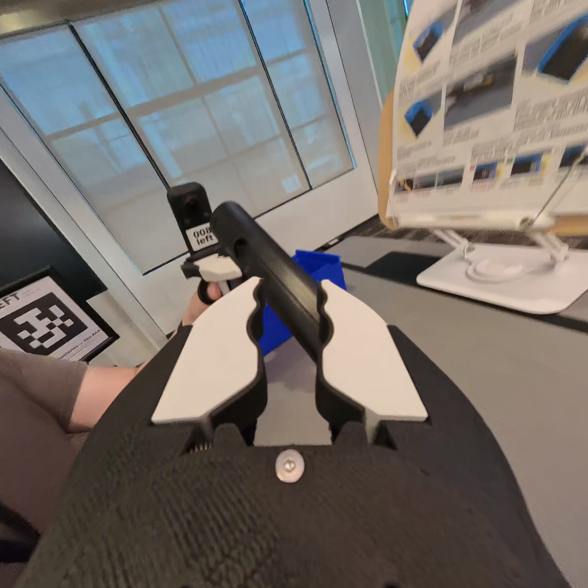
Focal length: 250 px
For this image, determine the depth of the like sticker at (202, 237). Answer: 33.1 centimeters
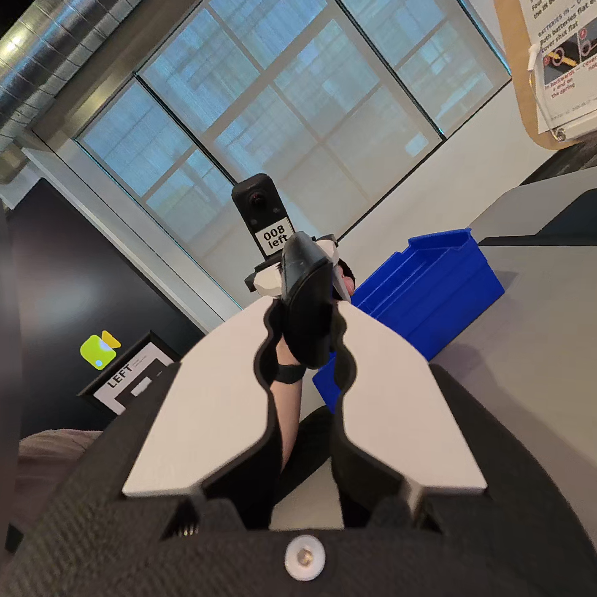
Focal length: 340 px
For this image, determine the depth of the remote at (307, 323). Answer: 13.0 centimeters
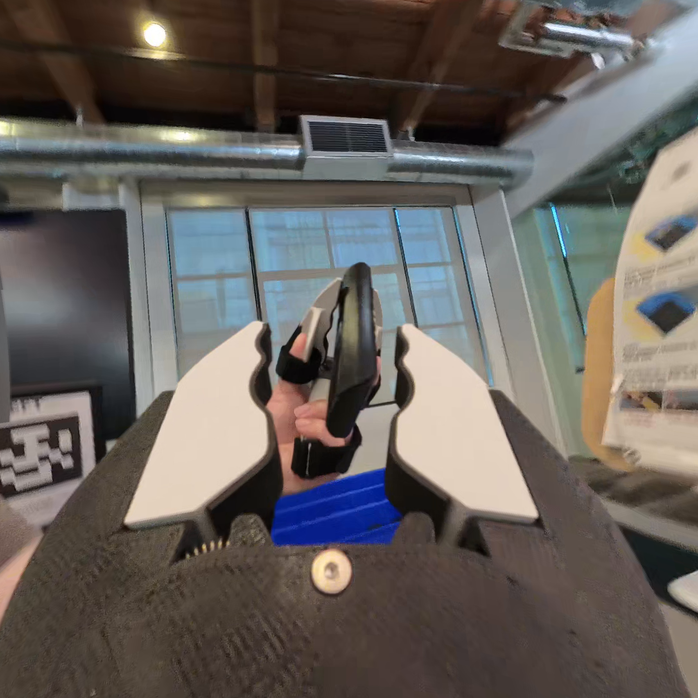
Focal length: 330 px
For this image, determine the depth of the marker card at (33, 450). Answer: 67.7 centimeters
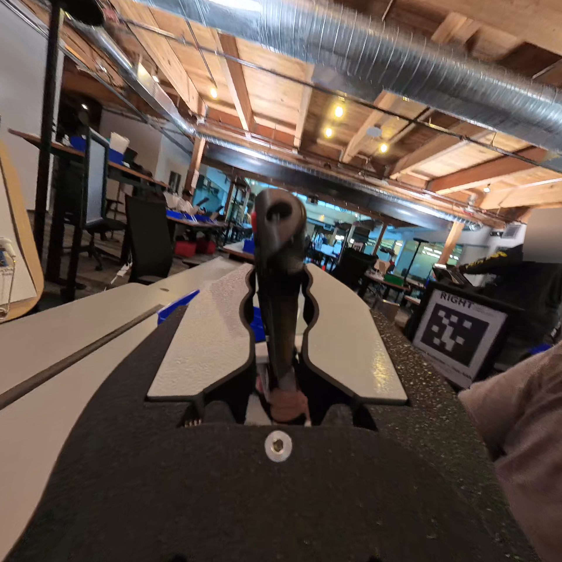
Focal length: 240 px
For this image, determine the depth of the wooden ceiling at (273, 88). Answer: 427.0 centimeters
